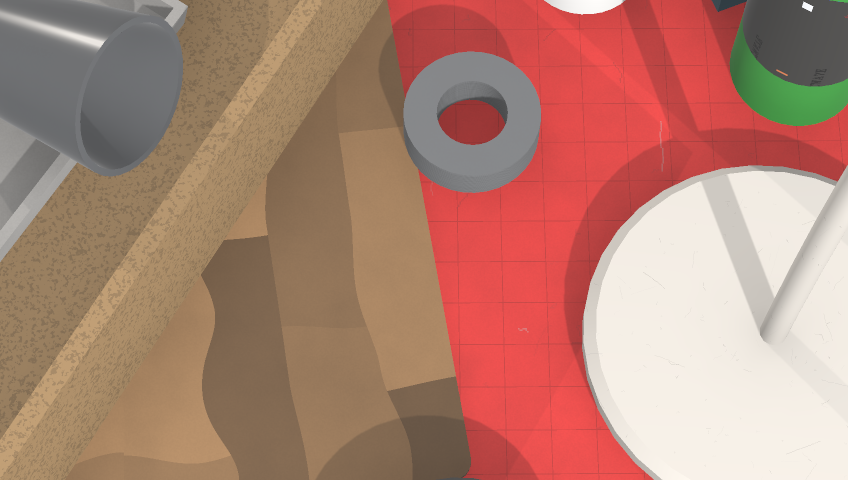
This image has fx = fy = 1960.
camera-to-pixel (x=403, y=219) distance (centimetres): 88.2
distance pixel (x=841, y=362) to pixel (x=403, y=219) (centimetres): 20.2
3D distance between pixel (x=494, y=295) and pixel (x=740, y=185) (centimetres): 12.0
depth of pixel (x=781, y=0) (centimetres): 81.8
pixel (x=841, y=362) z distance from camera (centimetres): 84.0
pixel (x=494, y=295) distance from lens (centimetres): 87.0
